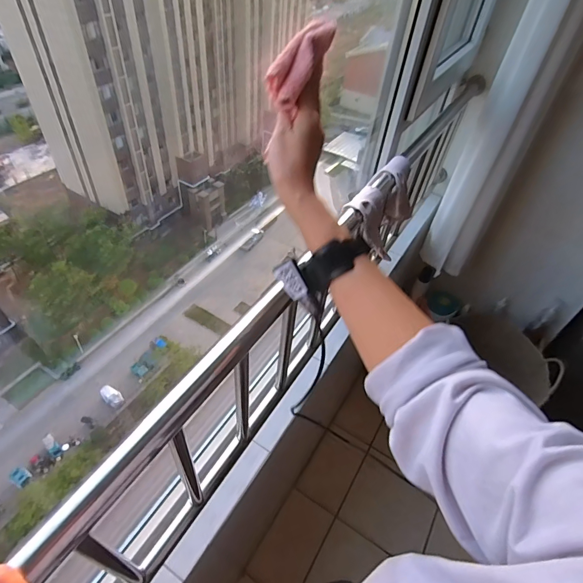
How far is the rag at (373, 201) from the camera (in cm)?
76.9
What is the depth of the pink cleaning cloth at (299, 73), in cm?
41.0
